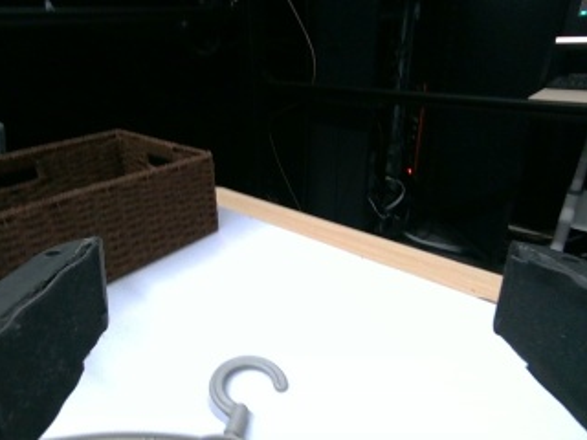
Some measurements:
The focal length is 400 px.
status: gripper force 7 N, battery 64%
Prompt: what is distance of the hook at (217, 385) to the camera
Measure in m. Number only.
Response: 0.33

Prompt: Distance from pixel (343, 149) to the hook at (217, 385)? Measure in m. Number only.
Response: 1.32

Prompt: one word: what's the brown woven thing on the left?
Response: Basket

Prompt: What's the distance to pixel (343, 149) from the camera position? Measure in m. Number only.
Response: 1.56

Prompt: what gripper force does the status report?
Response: The gripper force is 7 N.

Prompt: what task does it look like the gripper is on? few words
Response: Possibly picking up the grey hooked object

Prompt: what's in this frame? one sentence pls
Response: A white tabletop with a brown woven container at the left, a grey hooked object near the bottom, dark gripper fingers at both sides and a dark background with some cables.

